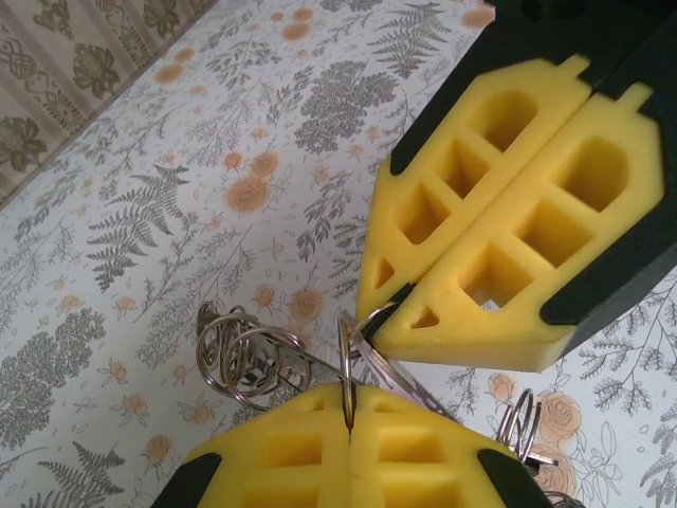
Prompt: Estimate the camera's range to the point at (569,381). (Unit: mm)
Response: The distance between the lens and the point at (569,381) is 284mm.

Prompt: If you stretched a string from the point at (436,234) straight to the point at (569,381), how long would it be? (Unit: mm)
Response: In the real scene, the point at (436,234) and the point at (569,381) are separated by 263mm, point to point.

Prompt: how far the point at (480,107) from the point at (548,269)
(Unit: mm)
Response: distance from the point at (480,107) to the point at (548,269) is roughly 34mm

